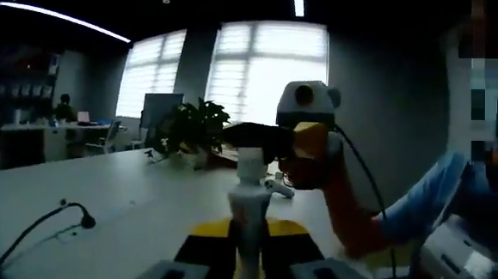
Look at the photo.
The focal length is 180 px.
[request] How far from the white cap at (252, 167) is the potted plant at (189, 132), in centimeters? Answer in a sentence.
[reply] The segment joining the potted plant at (189, 132) and the white cap at (252, 167) has a length of 82.3 cm.
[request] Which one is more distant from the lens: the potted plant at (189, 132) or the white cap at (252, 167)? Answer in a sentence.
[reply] Of the two, the potted plant at (189, 132) and the white cap at (252, 167), the farther is the potted plant.
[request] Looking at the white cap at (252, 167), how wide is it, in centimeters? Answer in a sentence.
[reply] The white cap at (252, 167) has a width of 1.5 cm.
